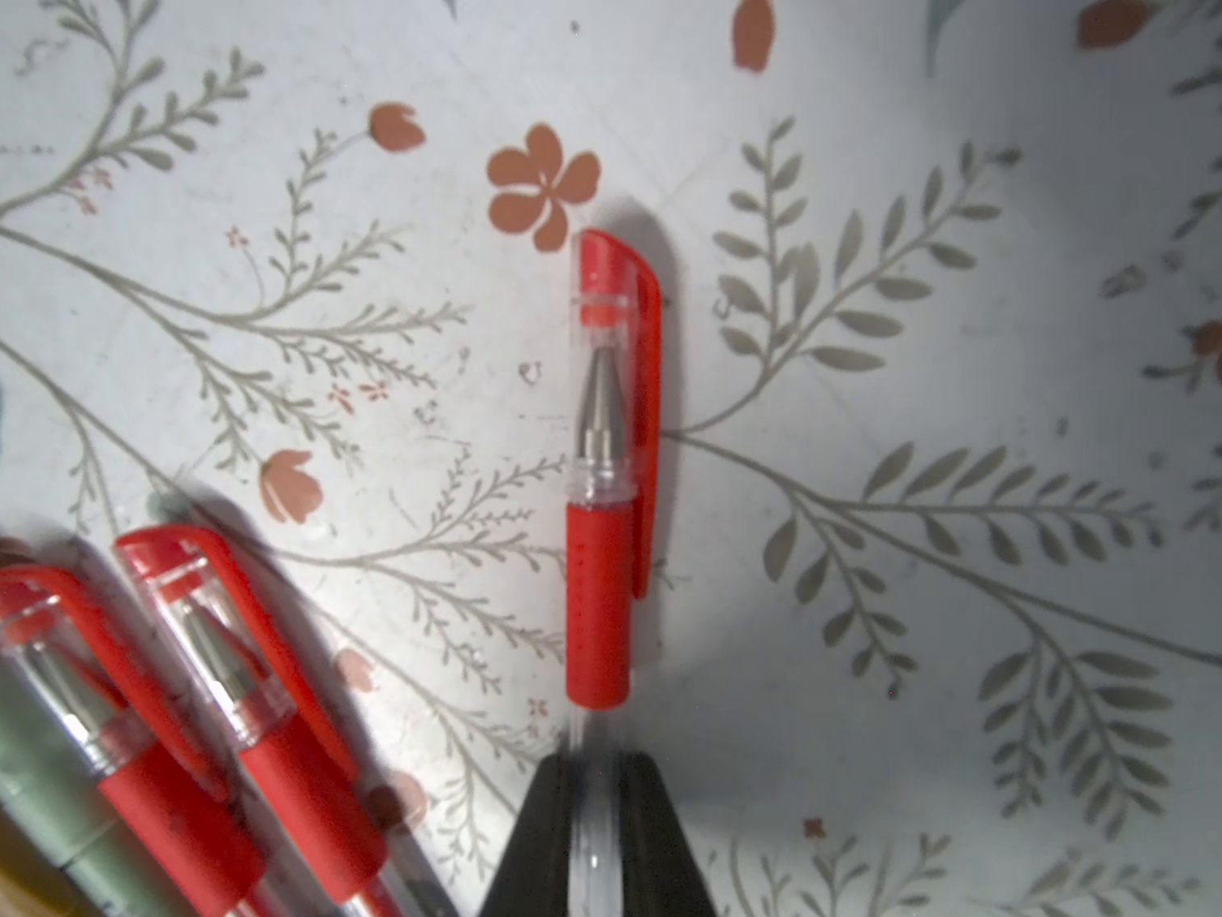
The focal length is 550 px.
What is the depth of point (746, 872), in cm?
9.7
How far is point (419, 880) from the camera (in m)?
0.100
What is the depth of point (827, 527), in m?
0.088
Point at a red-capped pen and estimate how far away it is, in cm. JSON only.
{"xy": [251, 687], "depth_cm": 8.8}
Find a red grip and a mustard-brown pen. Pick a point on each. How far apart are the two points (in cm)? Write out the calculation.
Red grip: at (187, 829), depth ≈ 9.1 cm
Mustard-brown pen: at (3, 874), depth ≈ 8.9 cm
Difference across the image ≈ 2.9 cm
Depth difference = 9.1 - 8.9 = 0.2 cm
Total distance = √(difference across the image² + depth difference²) = √(2.9² + 0.2²) = 2.9 cm
